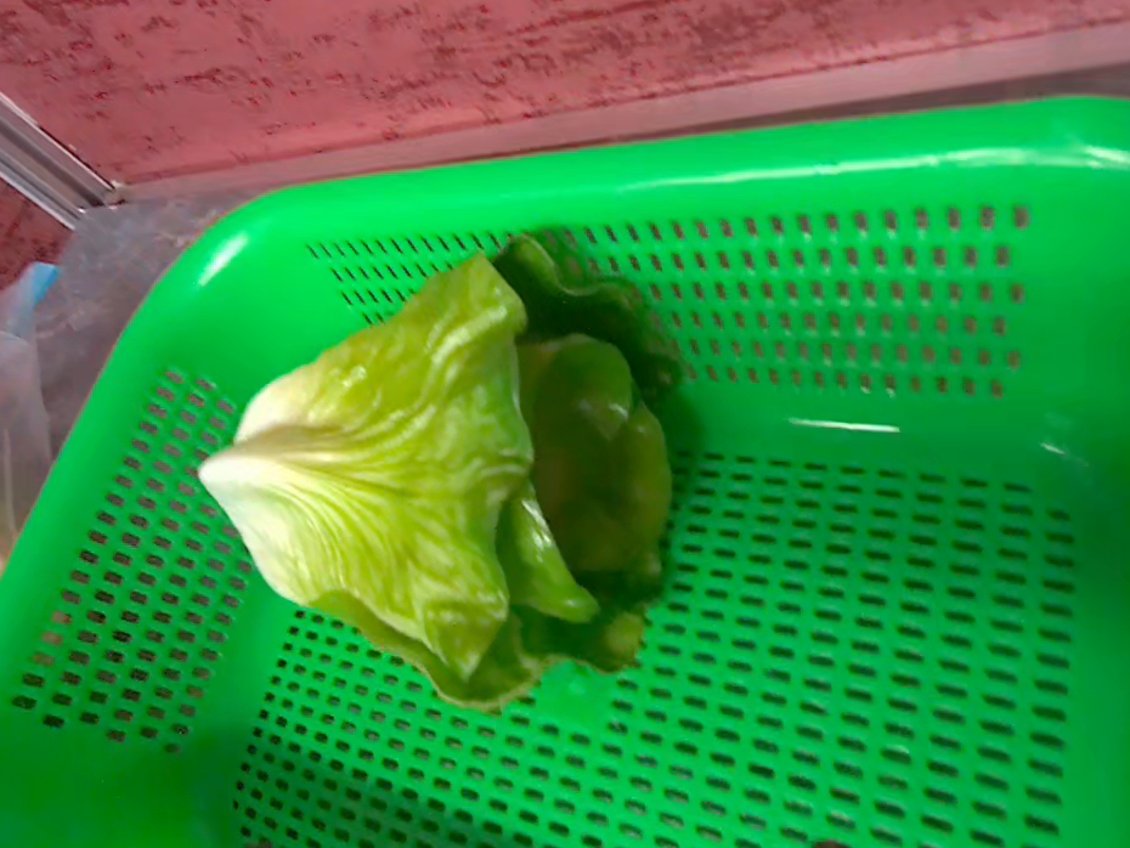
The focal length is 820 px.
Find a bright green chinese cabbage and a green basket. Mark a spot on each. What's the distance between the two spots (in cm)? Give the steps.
Bright green chinese cabbage: at (438, 485), depth ≈ 22.2 cm
Green basket: at (1078, 637), depth ≈ 22.1 cm
Gap in the image plane ≈ 17.7 cm
Depth gap = 22.2 - 22.1 = 0.1 cm
Total distance = √(gap in the image plane² + depth gap²) = √(17.7² + 0.1²) = 17.7 cm
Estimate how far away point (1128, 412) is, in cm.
21.1
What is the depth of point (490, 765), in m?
0.281
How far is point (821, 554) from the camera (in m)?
0.259
